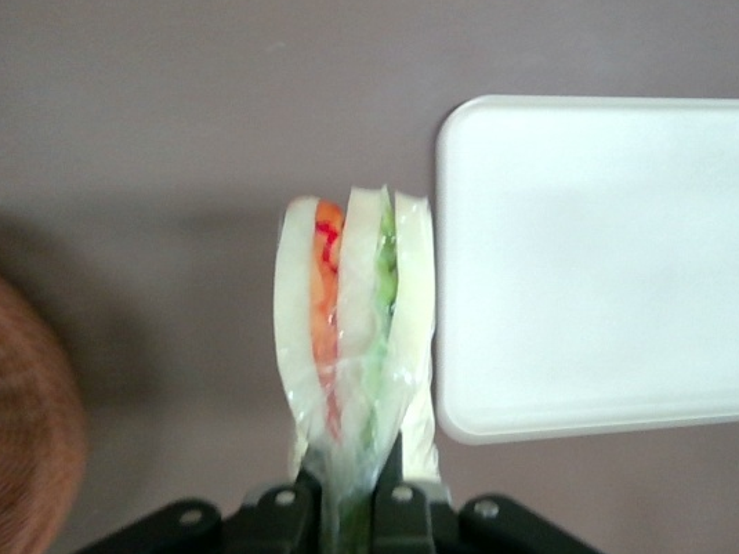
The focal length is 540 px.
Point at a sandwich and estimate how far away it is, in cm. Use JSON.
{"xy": [355, 321], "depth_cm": 14.2}
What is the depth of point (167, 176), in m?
0.369
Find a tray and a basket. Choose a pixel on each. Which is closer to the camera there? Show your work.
Tray: pixel (645, 260), depth ≈ 42.8 cm
Basket: pixel (26, 433), depth ≈ 34.4 cm
Depths: 34.4 < 42.8
Closer: basket
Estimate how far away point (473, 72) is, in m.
0.383
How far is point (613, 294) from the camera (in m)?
0.430
